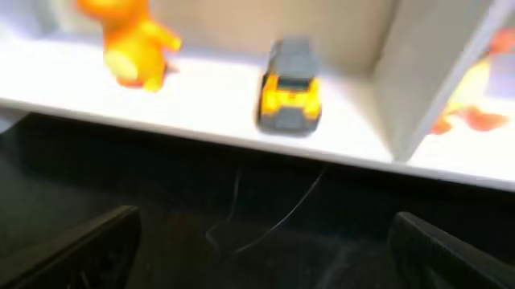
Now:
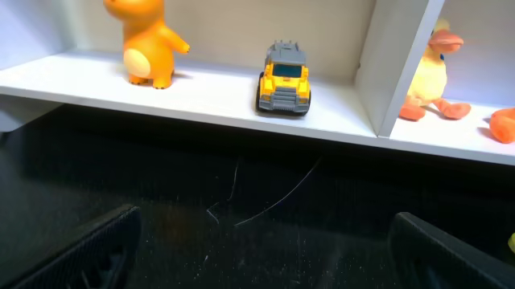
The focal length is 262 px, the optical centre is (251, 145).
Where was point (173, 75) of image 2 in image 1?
[165, 72]
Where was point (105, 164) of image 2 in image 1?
[101, 173]
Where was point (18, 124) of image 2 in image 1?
[9, 123]
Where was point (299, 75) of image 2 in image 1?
[307, 90]
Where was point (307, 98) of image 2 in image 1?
[316, 117]
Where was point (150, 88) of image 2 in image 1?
[141, 91]
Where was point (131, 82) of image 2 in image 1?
[119, 81]
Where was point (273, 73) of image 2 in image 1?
[278, 87]
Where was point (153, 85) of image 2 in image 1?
[143, 88]
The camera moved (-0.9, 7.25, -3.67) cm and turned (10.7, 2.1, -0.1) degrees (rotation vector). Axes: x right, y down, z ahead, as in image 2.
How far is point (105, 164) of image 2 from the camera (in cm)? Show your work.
In image 1: (101, 173)
Lens distortion: small
Without the rotation = (101, 173) rotated by (-10.7, -2.1, 0.1) degrees = (82, 225)
Disparity in y = 225 − 164 = 61 px
Pixels from centre = 225 − 145 = 80 px
Depth = (focal length × move down − pixels from centre × move ahead) / disparity = (262 × 7.25 − 80 × (-3.67)) / 61 = (1899.5 − (-293.6)) / 61 = 2193.1 / 61 = 36.0 cm
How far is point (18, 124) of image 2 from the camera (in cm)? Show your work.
In image 1: (9, 123)
Lens distortion: small
Without the rotation = (9, 123) rotated by (-10.7, -2.1, 0.1) degrees = (-10, 172)
Disparity in y = 172 − 124 = 48 px
Pixels from centre = 172 − 145 = 27 px
Depth = (focal length × move down − pixels from centre × move ahead) / disparity = (262 × 7.25 − 27 × (-3.67)) / 48 = (1899.5 − (-99.09)) / 48 = 1998.59 / 48 = 41.6 cm
